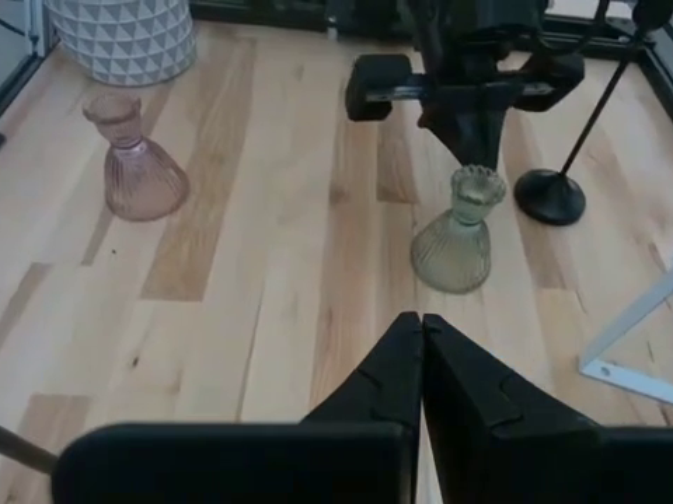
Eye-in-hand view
From the camera, point x=166, y=98 is more distant than point x=502, y=420 by 44.1 cm.
From where the picture was taken, point x=536, y=332 is about 34.5 cm away.
Point x=569, y=140 appears at a camera distance of 48.6 cm.
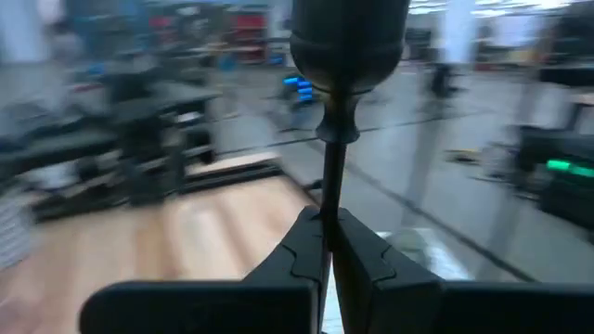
From the camera, point x=426, y=113 is more distant than point x=438, y=177 by 200.9 cm.
From where the picture was taken, point x=305, y=153 is about 330.4 cm away.
Point x=410, y=81 appears at a camera distance of 626.4 cm.
